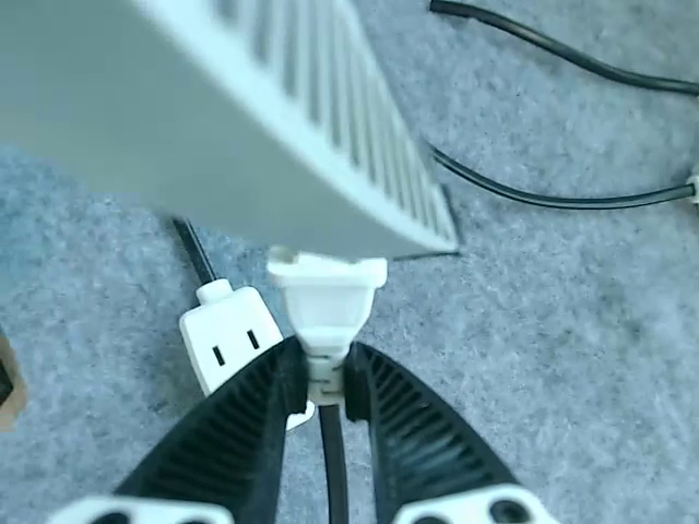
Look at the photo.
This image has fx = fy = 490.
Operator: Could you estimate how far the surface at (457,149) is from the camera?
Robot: The surface at (457,149) sits about 19.7 cm away.
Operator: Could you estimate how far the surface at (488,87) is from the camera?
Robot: The surface at (488,87) sits about 20.4 cm away.
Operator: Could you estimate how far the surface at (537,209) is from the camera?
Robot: The surface at (537,209) sits about 19.9 cm away.
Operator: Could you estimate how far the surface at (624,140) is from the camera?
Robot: The surface at (624,140) sits about 21.1 cm away.
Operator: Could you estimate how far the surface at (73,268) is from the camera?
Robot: The surface at (73,268) sits about 16.6 cm away.
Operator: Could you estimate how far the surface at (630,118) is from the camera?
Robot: The surface at (630,118) sits about 21.4 cm away.
